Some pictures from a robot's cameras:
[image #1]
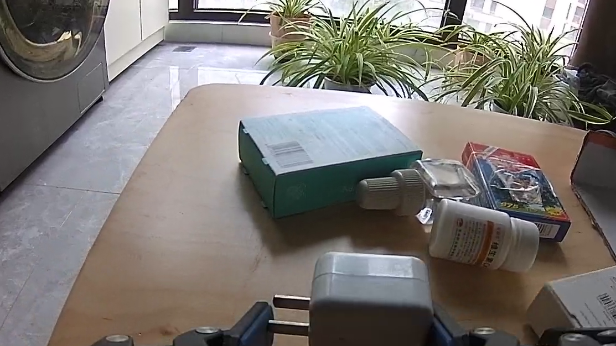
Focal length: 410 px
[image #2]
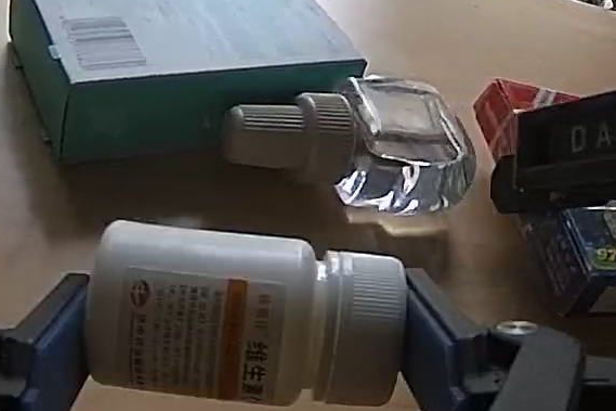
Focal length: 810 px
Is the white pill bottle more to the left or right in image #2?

left

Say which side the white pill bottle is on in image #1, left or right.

right

